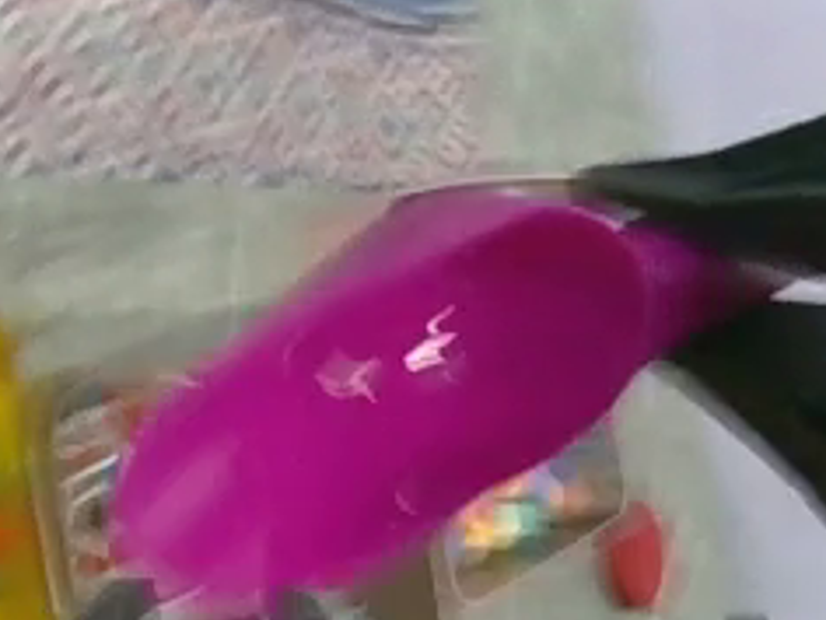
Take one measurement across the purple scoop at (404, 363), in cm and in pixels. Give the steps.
Physical size ≈ 5.3 cm
Endpoints: (330, 264), (496, 486)
Apparent size = sqrt((496 - 330)^2 + (486 - 264)^2) = 277 px
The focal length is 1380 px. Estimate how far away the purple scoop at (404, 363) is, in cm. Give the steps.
Depth = focal length * physical size / apparent size = 1380 * 5.3 / 277 = 26.4 cm
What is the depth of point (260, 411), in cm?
23.9
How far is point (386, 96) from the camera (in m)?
0.627
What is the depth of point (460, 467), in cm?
26.2
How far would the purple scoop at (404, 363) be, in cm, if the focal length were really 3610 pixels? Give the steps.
Depth = focal length * physical size / apparent size = 3610 * 5.3 / 277 = 69.1 cm
